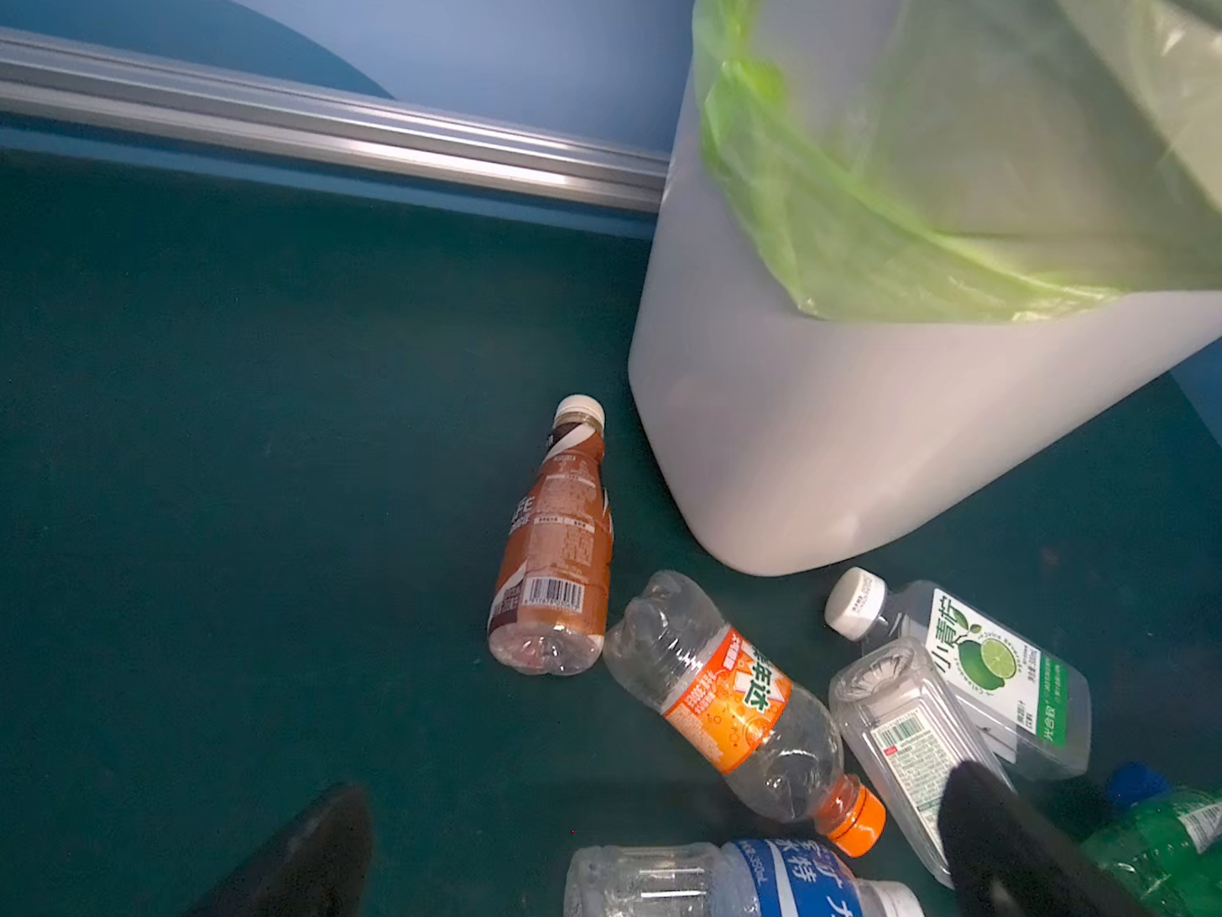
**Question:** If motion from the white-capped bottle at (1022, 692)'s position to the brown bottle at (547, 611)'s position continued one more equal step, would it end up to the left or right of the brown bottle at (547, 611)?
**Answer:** Left

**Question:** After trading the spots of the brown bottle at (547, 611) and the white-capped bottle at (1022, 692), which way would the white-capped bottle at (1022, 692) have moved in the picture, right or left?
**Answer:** Left

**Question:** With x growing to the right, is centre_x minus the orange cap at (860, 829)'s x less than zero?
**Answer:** Yes

